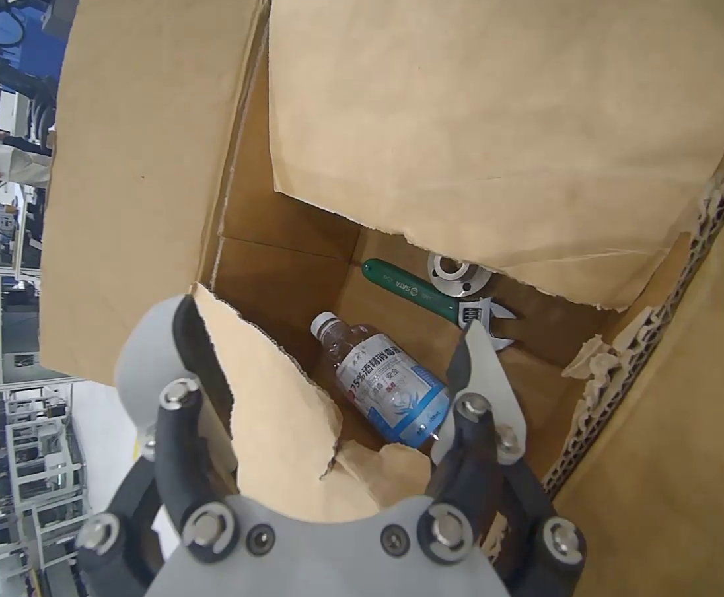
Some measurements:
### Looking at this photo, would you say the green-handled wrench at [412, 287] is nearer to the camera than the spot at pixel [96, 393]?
yes

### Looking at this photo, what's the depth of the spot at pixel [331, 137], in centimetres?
18.6 centimetres

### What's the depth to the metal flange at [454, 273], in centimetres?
26.9 centimetres

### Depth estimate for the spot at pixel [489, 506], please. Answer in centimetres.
6.8 centimetres

